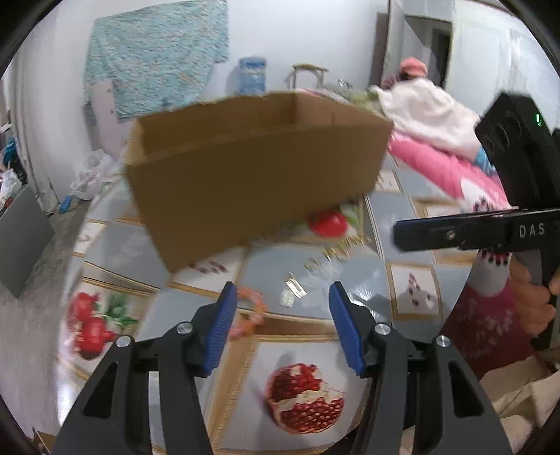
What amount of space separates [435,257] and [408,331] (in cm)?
11.3

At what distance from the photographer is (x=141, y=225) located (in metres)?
0.23

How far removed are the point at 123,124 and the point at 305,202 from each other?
80.11 inches

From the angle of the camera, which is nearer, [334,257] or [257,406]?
[257,406]

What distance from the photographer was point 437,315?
0.517 ft

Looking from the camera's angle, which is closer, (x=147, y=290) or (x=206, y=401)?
(x=206, y=401)

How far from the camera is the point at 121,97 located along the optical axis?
1.17 meters

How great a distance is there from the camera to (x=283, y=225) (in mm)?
233

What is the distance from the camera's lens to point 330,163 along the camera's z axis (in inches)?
7.98

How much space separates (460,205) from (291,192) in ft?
1.03

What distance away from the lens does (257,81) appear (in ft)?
4.92

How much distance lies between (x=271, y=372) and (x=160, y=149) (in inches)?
13.02

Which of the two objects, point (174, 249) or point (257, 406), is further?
point (174, 249)

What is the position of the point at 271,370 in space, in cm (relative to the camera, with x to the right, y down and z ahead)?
(-0.6, 9.4, 13.0)

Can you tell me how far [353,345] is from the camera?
2.86 inches

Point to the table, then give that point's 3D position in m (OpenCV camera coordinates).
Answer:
[315, 294], at (0.029, 0.049, 0.177)

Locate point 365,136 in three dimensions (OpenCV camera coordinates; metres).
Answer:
(0.093, -0.108, 0.204)

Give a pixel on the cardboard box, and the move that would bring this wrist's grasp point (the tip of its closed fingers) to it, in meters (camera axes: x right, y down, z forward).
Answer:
(252, 167), offset (-0.021, -0.087, 0.027)

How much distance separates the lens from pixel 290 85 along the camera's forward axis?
1788 millimetres
